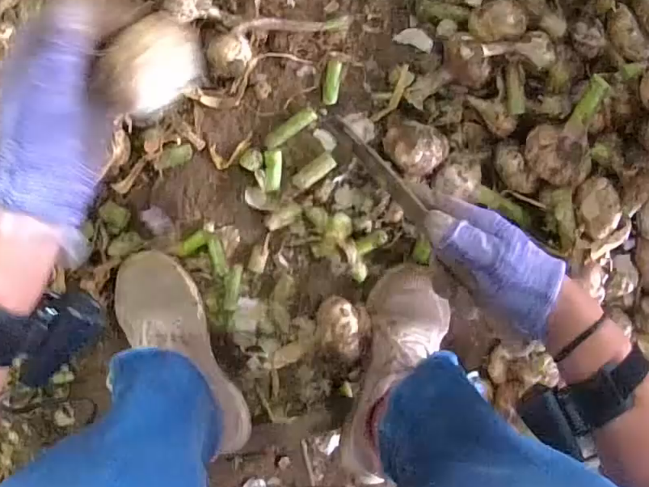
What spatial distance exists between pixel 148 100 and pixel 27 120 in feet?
0.24

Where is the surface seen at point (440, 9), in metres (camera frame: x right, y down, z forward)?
(0.125, -0.229, 0.445)

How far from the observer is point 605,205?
40.6 cm

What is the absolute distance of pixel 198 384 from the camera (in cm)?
41.1

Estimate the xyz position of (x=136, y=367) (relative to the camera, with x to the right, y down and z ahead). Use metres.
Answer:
(-0.149, 0.100, 0.367)

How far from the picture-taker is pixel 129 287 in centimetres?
48.5

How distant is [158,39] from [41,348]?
19.3 centimetres

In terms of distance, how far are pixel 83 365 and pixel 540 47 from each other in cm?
62.1

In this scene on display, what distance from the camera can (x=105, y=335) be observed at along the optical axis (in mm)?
537

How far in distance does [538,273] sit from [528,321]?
0.03 m

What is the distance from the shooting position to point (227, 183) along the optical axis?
0.50m

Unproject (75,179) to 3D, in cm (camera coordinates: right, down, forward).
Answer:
(-12.7, -3.5, 23.2)

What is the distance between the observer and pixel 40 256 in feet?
0.75

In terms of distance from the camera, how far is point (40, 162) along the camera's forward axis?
204mm

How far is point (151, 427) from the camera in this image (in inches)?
12.03

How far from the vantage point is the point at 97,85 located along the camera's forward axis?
0.783 ft
